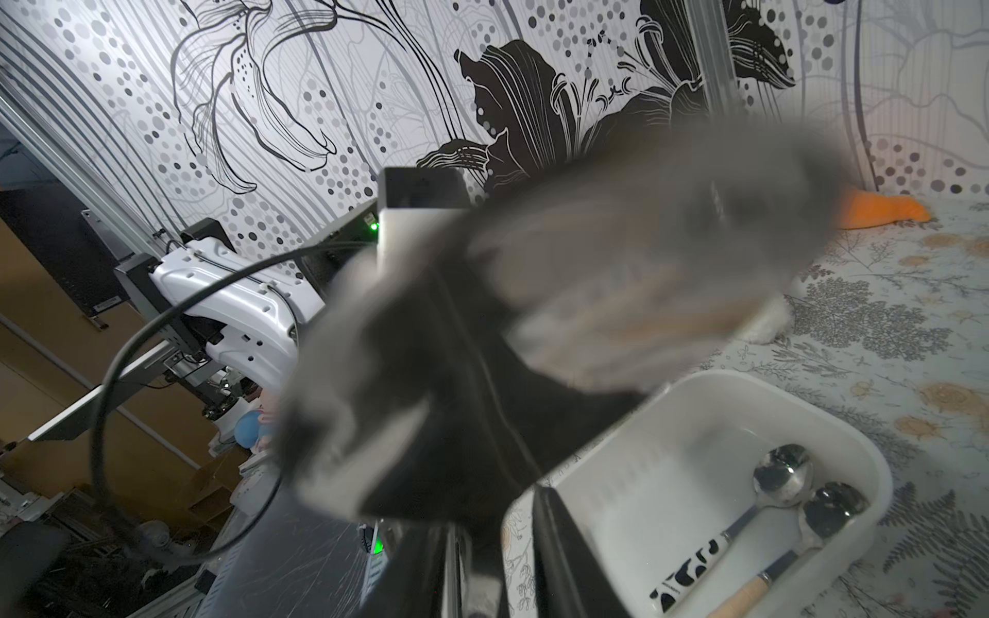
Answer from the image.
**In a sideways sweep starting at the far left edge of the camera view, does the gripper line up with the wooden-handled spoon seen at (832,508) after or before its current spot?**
after

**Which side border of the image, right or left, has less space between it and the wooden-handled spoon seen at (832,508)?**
right

